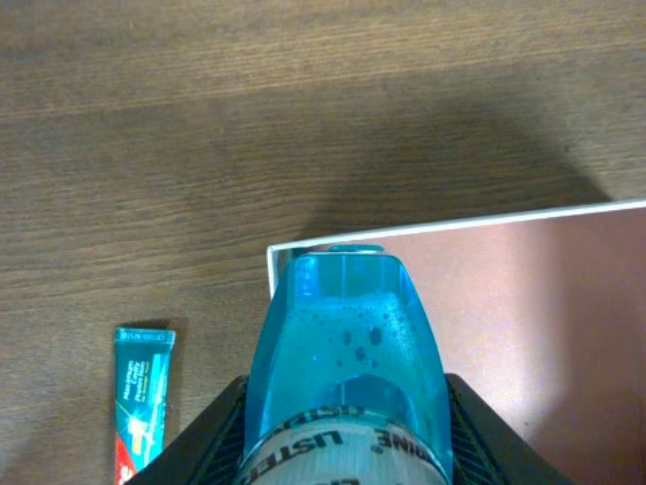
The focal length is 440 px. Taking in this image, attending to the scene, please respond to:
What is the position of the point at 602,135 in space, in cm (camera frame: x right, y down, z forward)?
(16.4, -6.3, 24.4)

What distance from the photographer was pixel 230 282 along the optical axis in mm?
250

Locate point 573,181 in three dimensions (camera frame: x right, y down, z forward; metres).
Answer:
(0.146, -0.036, 0.244)

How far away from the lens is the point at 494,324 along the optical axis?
0.810 feet

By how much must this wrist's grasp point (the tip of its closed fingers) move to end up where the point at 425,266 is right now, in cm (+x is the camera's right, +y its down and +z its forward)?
(5.4, -2.0, 15.3)

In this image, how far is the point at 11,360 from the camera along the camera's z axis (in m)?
0.254

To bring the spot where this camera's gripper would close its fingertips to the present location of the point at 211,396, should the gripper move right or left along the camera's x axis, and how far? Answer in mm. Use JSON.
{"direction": "left", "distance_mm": 68}

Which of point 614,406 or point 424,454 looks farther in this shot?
point 614,406

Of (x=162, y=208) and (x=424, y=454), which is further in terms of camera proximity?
(x=162, y=208)

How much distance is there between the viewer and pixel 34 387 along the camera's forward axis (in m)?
0.254

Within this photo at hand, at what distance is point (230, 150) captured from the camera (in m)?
0.250

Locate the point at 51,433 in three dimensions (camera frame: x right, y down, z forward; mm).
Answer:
(-152, 107, 254)

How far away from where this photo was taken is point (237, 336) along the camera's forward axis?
250 millimetres

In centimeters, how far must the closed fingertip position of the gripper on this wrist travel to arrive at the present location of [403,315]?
2.6

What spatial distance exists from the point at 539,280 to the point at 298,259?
8.01 inches

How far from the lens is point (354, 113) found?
247mm

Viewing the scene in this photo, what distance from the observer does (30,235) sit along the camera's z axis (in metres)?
0.254

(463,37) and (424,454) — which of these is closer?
(424,454)

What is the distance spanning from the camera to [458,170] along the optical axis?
24.5cm

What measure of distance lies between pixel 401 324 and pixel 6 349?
26.2 centimetres

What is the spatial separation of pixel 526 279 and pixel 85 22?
290 mm

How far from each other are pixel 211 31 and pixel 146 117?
6.1cm

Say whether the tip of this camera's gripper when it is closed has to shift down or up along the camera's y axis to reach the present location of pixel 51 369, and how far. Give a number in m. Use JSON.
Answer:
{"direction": "down", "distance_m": 0.037}

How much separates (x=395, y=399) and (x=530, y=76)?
23.6 cm

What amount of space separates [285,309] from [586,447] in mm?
250
